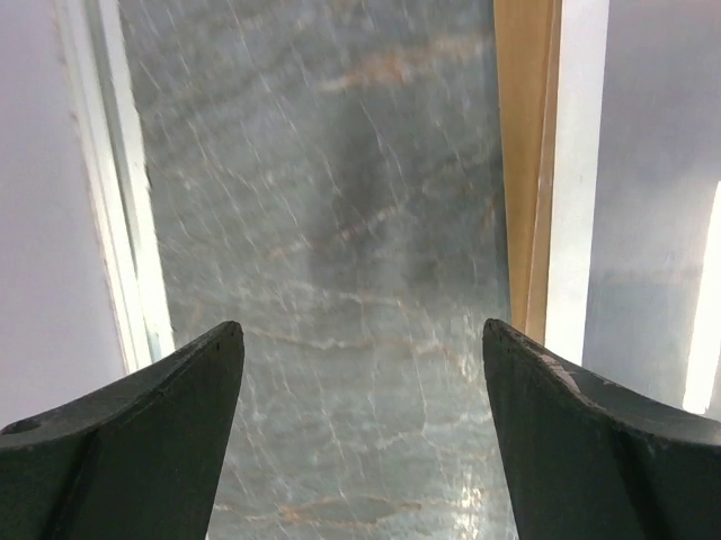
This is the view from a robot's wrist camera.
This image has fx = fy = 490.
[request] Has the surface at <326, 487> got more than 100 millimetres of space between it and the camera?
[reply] yep
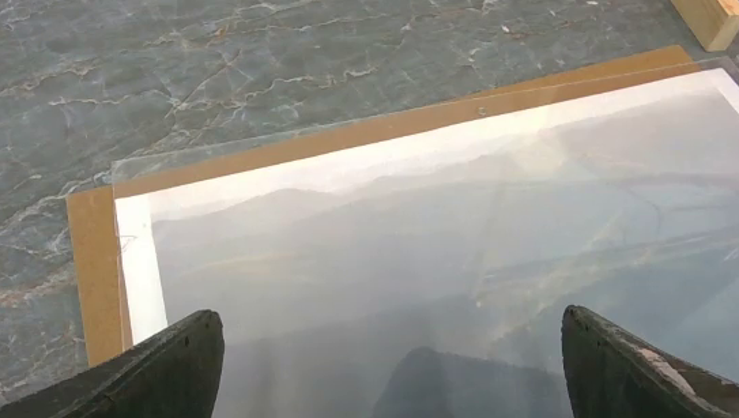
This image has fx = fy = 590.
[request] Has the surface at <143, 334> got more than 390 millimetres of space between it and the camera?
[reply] nope
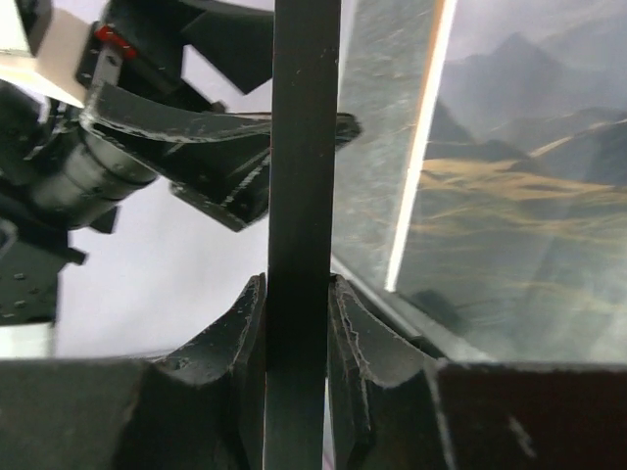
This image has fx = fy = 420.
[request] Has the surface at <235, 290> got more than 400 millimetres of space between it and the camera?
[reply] yep
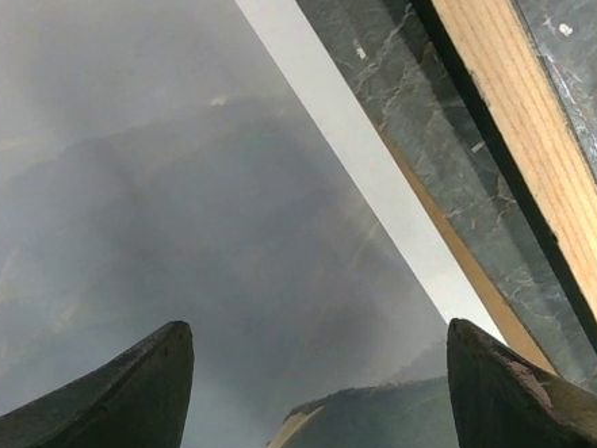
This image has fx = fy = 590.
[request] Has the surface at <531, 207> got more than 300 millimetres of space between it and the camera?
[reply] nope
